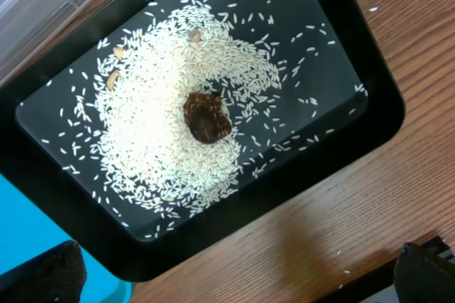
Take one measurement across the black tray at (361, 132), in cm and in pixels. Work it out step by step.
Real size ≈ 27.3 cm
Edge pixels: (29, 197), (356, 3)
Size in the image = √((356 - 29)² + (197 - 3)²) = 380 px
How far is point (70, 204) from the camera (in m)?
0.276
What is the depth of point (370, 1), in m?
0.248
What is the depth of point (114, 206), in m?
0.297
